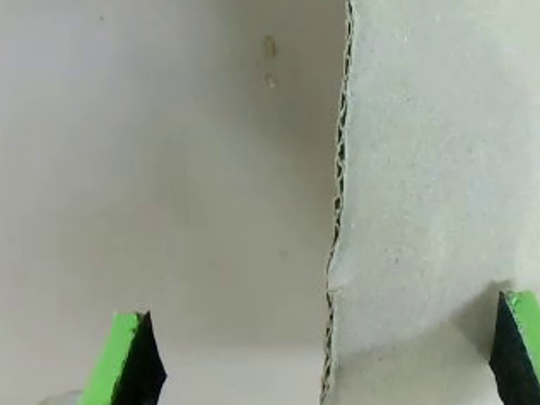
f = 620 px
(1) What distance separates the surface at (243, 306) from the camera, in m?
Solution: 0.281 meters
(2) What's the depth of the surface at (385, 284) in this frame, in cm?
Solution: 13.5 centimeters
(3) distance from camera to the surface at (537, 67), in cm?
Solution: 13.3 centimeters
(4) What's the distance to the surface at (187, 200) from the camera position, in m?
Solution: 0.267 meters
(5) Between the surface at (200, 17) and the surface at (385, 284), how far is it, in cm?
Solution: 15.8 centimeters
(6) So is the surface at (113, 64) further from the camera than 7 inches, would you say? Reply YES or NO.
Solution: YES
